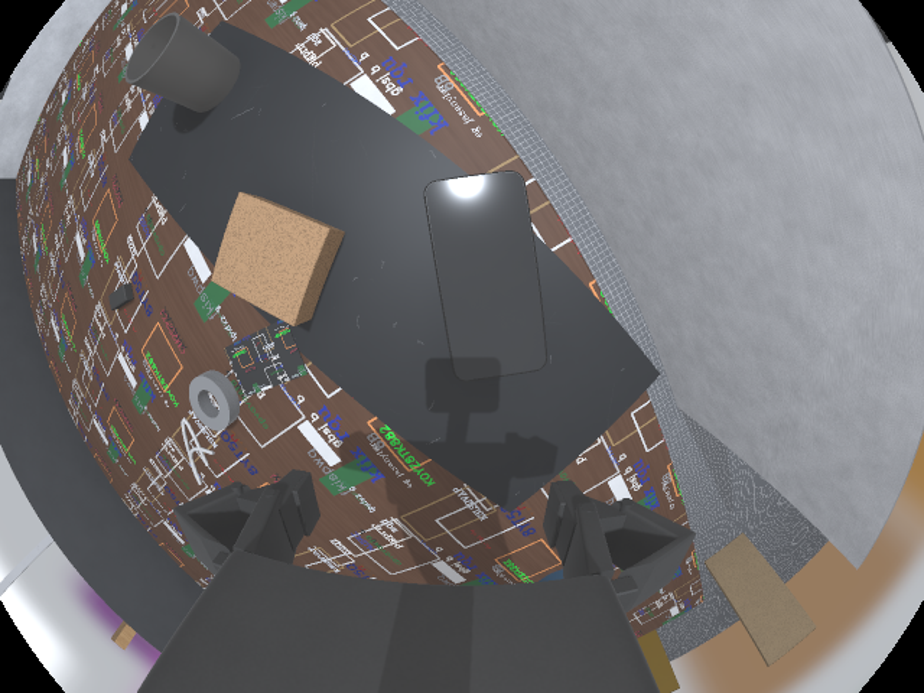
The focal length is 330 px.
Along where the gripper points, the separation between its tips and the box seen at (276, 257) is 122 millimeters.
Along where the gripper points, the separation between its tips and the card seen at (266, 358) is 160 millimeters.
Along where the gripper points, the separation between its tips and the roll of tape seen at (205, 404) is 156 millimeters.
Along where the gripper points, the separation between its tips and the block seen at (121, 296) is 146 millimeters.
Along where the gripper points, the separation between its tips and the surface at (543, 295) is 153 millimeters.
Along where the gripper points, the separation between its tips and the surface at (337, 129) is 148 millimeters.
